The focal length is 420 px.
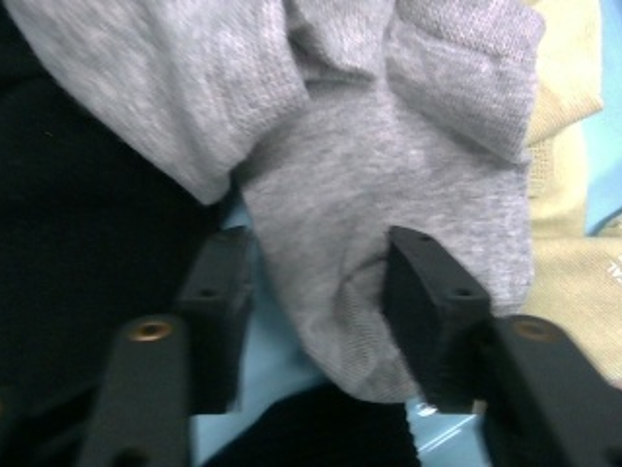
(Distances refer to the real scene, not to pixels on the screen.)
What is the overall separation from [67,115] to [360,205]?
0.239 feet

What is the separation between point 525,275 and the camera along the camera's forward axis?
122 millimetres

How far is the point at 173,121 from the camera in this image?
0.264ft

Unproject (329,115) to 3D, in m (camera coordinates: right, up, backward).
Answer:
(0.004, 0.029, -0.105)

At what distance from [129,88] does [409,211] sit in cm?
6.5

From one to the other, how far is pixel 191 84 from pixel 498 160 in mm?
82

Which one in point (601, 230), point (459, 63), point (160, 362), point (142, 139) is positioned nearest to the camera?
point (160, 362)

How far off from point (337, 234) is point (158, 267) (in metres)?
0.05

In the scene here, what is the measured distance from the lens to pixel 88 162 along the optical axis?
9.9 cm

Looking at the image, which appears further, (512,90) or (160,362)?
(512,90)

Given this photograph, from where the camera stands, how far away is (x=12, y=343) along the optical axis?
98 mm

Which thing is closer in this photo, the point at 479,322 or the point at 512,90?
the point at 479,322

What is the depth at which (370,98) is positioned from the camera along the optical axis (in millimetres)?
107

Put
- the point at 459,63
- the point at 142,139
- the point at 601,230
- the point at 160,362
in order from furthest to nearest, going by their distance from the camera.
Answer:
the point at 601,230, the point at 459,63, the point at 142,139, the point at 160,362

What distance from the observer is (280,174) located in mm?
100

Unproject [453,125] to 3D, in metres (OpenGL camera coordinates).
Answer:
(0.036, 0.027, -0.110)

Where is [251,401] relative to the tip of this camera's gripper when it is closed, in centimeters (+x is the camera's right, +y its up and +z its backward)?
(-1.8, -4.2, -1.0)

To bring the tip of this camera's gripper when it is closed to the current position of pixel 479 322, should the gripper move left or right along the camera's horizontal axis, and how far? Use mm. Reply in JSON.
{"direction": "right", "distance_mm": 27}

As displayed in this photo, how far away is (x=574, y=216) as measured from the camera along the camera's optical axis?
0.479ft

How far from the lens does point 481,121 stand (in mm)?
105

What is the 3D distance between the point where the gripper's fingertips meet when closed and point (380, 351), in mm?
30

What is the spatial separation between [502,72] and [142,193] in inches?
3.57

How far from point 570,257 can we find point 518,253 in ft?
0.08

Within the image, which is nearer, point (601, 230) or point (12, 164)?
point (12, 164)

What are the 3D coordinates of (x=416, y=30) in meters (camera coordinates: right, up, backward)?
(0.026, 0.050, -0.105)

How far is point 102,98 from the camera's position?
0.265ft

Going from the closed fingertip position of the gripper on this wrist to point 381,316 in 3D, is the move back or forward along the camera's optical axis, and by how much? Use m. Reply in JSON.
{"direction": "back", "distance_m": 0.018}
